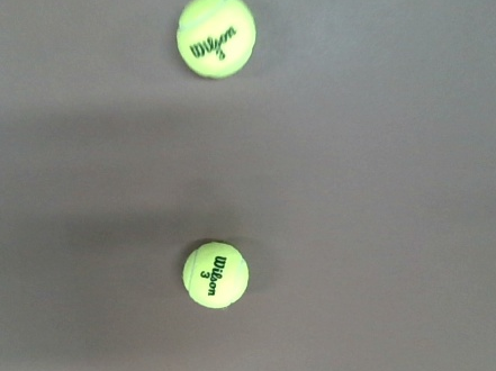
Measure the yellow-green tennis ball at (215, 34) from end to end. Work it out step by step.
Real size ≈ 6.8 cm
Opposite edges: (186, 64), (245, 5)
Size in pixels = √((245 - 186)² + (64 - 5)²) = 83 px
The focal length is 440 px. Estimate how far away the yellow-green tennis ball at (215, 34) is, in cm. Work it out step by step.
Depth = focal length · real size / size in pixels = 440 · 6.8 / 83 = 36.0 cm
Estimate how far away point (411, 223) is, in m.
0.472
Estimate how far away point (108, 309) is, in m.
0.512
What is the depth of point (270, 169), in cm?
45.1
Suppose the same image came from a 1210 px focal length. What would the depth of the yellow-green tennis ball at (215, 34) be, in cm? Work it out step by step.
Depth = focal length · real size / size in pixels = 1210 · 6.8 / 83 = 99.1 cm
